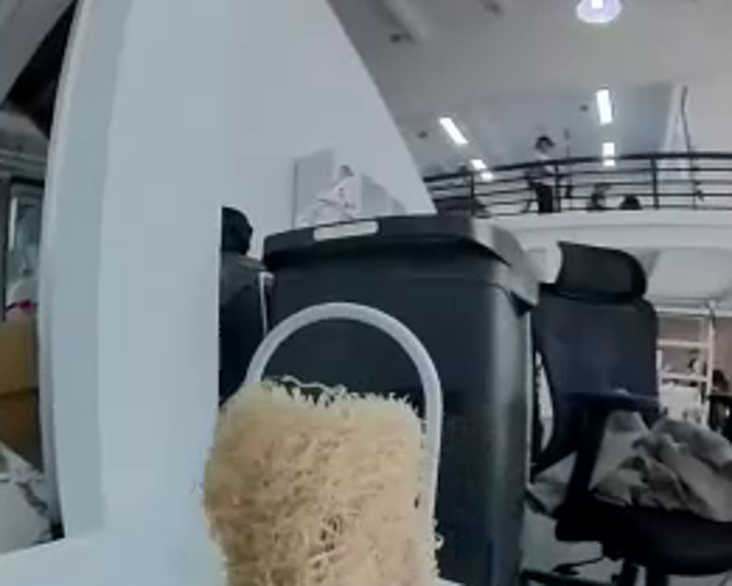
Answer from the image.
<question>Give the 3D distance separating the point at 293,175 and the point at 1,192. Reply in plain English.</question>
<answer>The point at 1,192 lies at a distance from the point at 293,175 of about 167.2 cm.</answer>
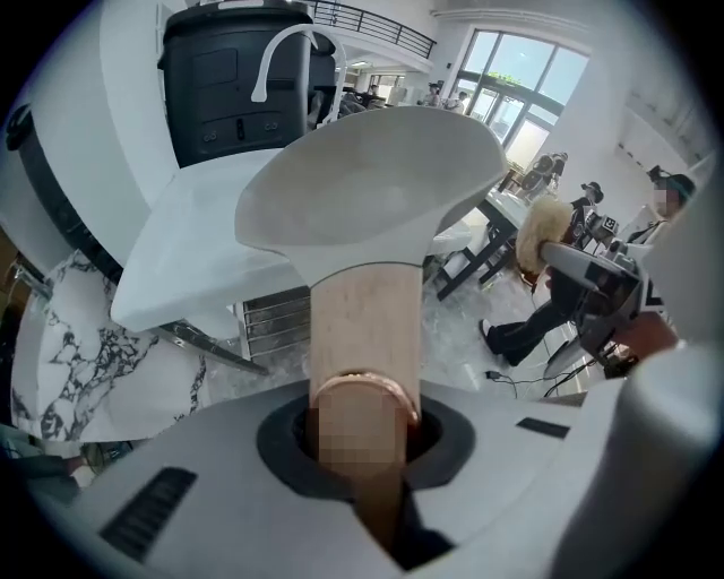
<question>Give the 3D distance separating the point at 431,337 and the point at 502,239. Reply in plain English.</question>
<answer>The point at 502,239 lies at a distance from the point at 431,337 of about 75.0 cm.</answer>
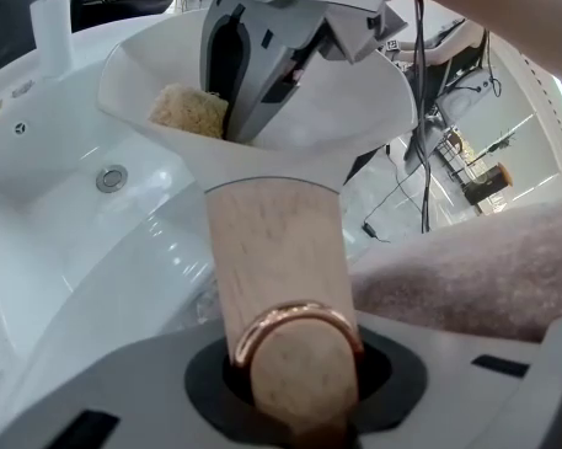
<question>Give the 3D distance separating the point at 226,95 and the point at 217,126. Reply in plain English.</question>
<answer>The point at 217,126 lies at a distance from the point at 226,95 of about 4.2 cm.</answer>
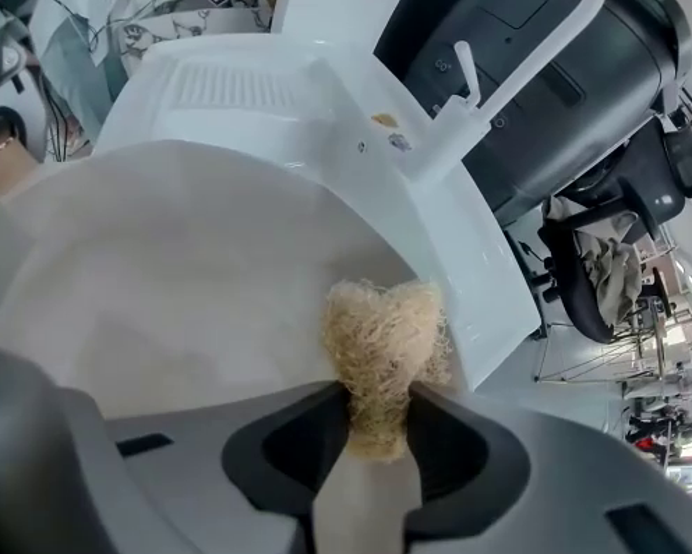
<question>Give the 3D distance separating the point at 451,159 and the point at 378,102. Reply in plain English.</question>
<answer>The point at 378,102 lies at a distance from the point at 451,159 of about 20.4 cm.</answer>
